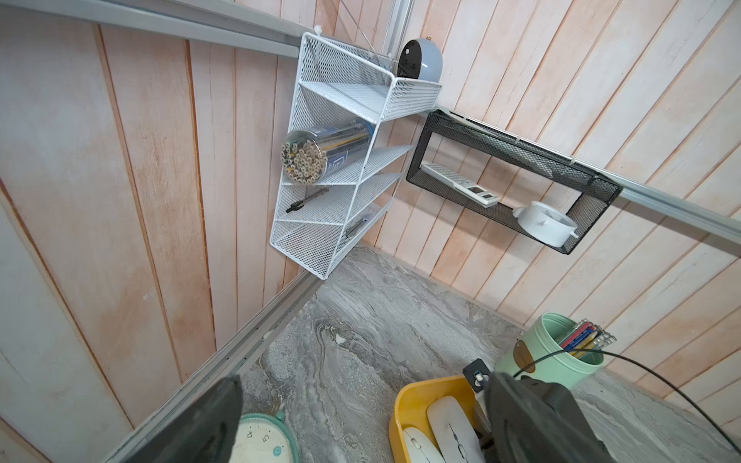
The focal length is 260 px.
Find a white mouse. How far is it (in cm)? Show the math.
Position in the image: (451, 426)
Opposite edges: (436, 440), (472, 426)
Size in the image = sqrt((472 - 436)^2 + (440 - 426)^2) = 39 px
Actual size ≈ 5.6 cm
Depth = focal length * actual size / size in the image = 260 * 5.6 / 39 = 37.3 cm
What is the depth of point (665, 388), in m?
0.608
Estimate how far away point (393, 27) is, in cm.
53.2
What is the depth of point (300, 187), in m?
0.450
